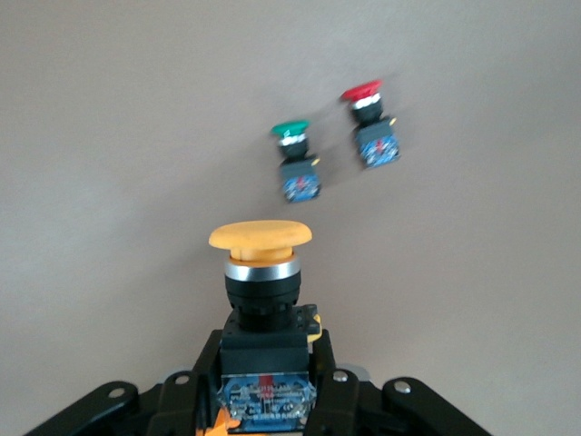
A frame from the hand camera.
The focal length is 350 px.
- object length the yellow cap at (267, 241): 4 centimetres.
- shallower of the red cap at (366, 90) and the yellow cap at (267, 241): The yellow cap.
